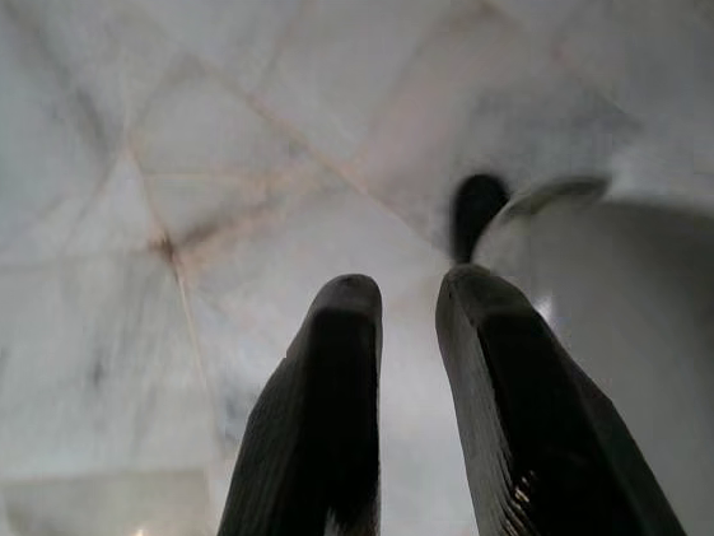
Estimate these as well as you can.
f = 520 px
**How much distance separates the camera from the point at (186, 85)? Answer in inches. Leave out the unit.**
25.2

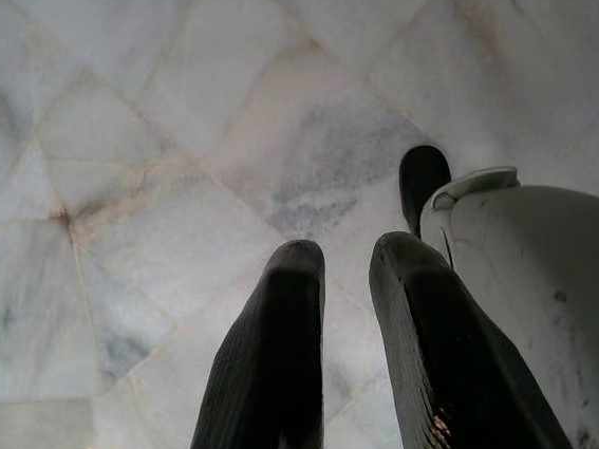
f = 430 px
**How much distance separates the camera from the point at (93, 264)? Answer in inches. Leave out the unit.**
28.4

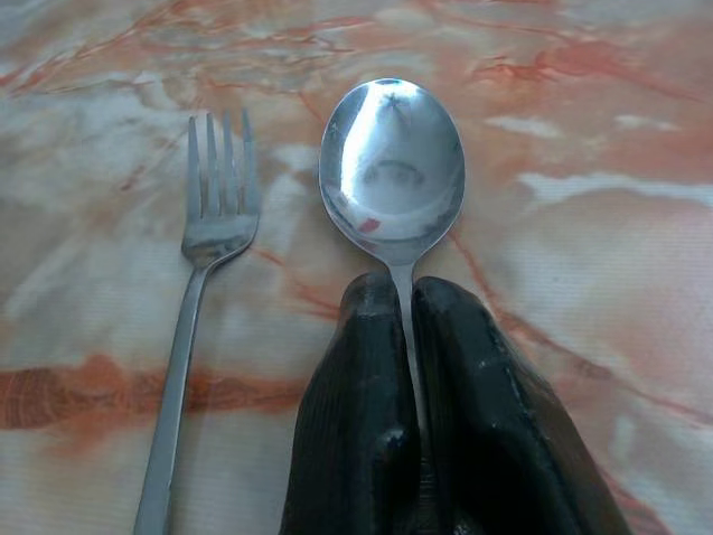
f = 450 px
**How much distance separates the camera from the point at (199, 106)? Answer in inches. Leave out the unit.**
6.8

